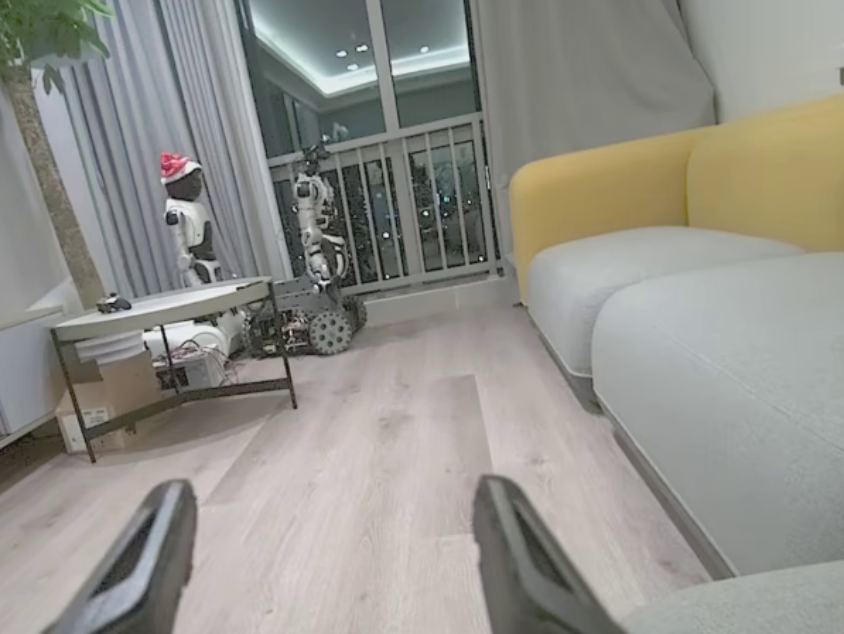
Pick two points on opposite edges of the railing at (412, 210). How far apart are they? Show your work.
True span ≈ 80.5 cm
Opposite edges: (399, 132), (424, 282)
Span in pixels = √((424 - 399)² + (282 - 132)²) = 152 px
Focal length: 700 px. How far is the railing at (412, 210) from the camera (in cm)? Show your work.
Distance from the camera = focal length · true span / span in pixels = 700 · 80.5 / 152 = 370.7 cm
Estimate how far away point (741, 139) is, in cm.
201.7
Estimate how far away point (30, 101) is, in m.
2.77
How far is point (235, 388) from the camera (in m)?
2.46
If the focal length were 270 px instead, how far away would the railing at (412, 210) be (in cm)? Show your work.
Distance from the camera = focal length · true span / span in pixels = 270 · 80.5 / 152 = 143.0 cm
